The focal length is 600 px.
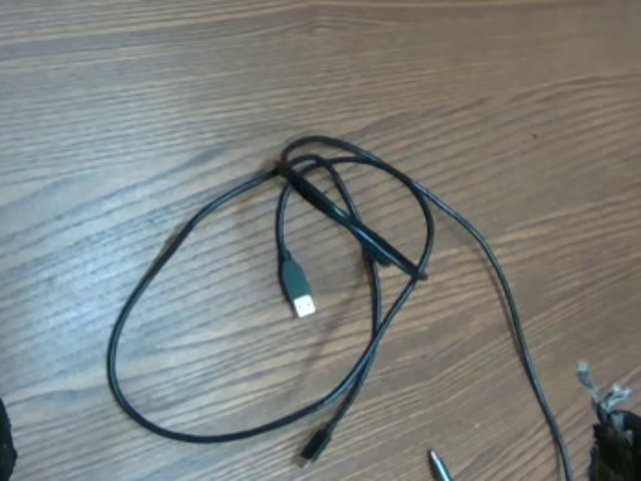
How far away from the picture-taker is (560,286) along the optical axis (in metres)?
0.552

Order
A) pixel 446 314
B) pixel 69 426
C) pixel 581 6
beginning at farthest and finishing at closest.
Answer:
pixel 581 6, pixel 446 314, pixel 69 426

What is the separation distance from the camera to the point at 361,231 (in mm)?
461

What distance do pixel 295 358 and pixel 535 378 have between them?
0.739 ft

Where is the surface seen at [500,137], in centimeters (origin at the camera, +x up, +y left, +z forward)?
(9.5, -16.5, 55.0)

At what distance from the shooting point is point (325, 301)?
445mm

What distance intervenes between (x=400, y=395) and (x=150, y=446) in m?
0.188

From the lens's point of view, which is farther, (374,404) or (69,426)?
(374,404)

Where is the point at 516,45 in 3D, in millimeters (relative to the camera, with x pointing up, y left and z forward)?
(191, -191, 580)

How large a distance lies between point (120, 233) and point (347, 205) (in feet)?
0.562

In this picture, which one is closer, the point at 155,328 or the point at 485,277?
the point at 155,328

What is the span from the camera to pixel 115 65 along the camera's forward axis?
40.3 cm

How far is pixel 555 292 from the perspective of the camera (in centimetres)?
54.9

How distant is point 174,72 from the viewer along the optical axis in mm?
421

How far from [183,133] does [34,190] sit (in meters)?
0.105

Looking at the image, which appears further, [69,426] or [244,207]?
[244,207]

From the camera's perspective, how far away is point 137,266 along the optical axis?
15.33 inches

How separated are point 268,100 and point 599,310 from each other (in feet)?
1.210

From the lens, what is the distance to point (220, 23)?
444mm

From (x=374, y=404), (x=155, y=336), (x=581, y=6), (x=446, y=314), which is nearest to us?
(x=155, y=336)

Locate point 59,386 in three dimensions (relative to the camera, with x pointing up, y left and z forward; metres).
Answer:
(-0.087, 0.157, 0.358)

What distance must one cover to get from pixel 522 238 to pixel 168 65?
337mm

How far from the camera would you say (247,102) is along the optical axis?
1.454 ft
